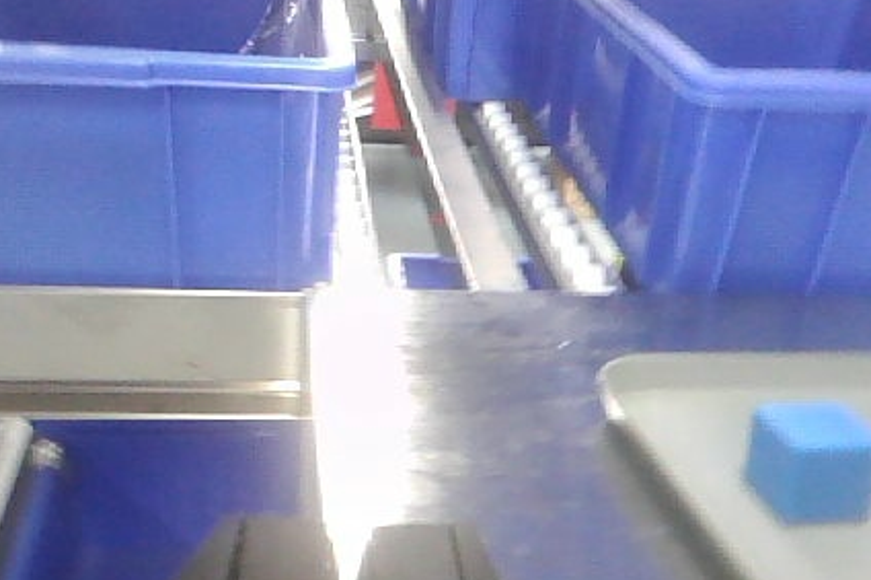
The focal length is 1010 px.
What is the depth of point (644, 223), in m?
0.663
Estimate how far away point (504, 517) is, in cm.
39.5
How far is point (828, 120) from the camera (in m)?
0.595
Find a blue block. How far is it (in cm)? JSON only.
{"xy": [812, 457], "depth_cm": 37.7}
